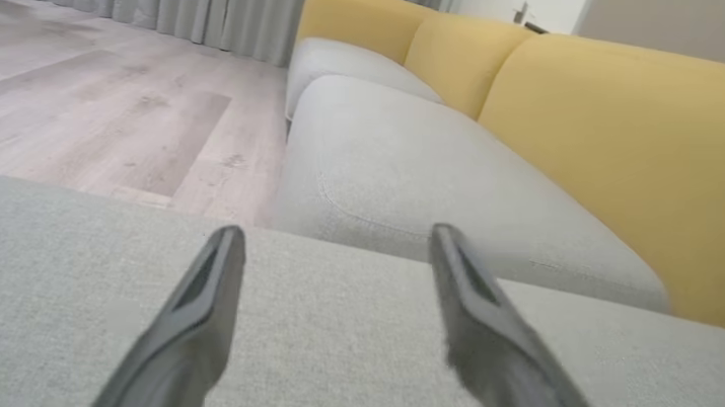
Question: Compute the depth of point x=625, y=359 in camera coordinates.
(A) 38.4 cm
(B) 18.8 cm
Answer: (A)

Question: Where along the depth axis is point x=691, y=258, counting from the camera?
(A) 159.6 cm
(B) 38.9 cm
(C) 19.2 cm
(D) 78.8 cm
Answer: (D)

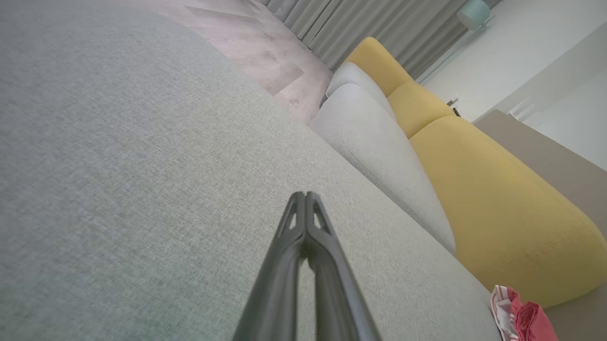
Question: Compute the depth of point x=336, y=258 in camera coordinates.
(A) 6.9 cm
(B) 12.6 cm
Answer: (A)

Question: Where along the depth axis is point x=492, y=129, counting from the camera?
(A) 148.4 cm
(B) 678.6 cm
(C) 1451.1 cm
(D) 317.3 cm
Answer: (A)

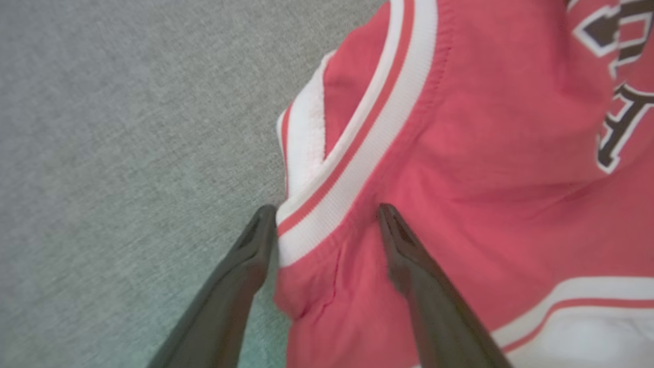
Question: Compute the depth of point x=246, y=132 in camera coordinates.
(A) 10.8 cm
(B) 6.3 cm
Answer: (A)

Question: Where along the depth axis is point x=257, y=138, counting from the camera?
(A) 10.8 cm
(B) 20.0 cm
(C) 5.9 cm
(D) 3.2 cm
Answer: (A)

